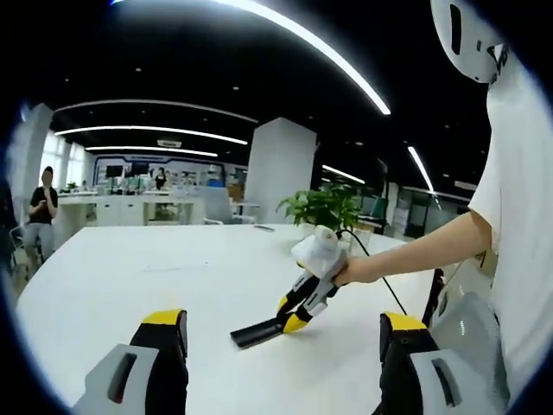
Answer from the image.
please estimate depth for pixel <195, 285>
16.3 in.

Report the point-to-point distance between pixel <254, 208> and pixel <203, 112>.
88.4 in.

Tell me the distance from the viewpoint to pixel <288, 280>.
21.1 in.

Range to pixel <361, 309>?
15.7 in.

